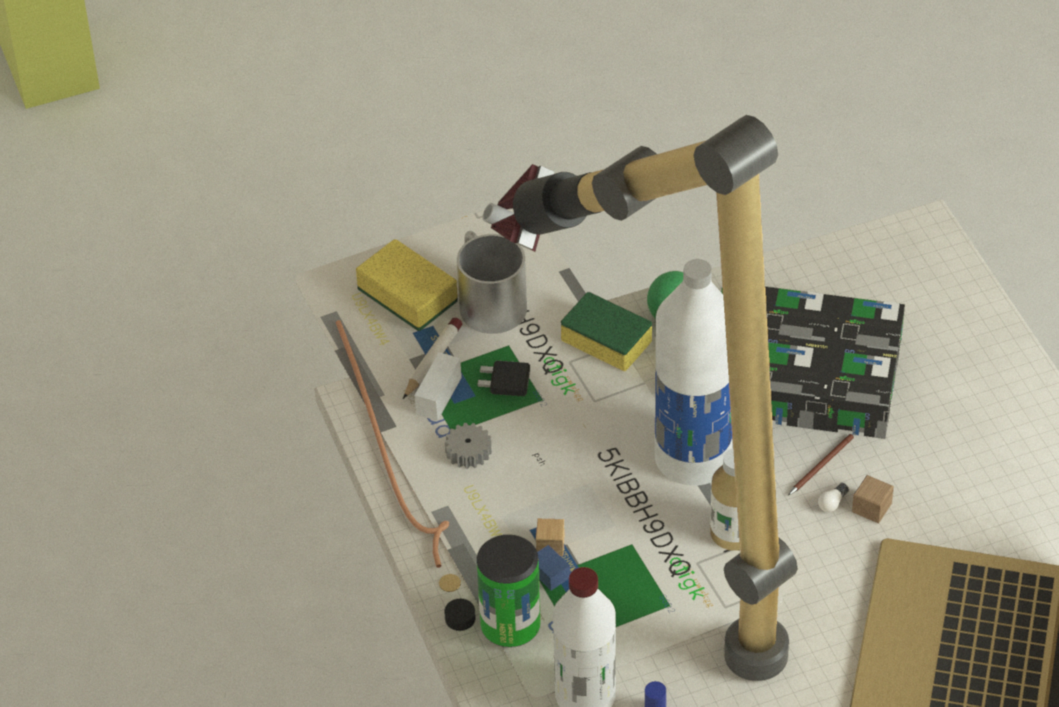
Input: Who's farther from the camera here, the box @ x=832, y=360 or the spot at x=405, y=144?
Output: spot at x=405, y=144
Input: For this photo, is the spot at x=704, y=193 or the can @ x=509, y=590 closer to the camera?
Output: can @ x=509, y=590
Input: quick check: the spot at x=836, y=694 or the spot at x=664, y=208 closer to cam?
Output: spot at x=836, y=694
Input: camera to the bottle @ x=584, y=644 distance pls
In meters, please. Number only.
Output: 3.18
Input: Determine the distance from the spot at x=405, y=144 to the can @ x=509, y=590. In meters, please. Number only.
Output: 1.87
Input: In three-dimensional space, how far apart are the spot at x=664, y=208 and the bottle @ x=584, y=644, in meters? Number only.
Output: 1.82
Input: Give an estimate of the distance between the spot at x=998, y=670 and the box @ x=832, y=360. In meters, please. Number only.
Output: 0.44
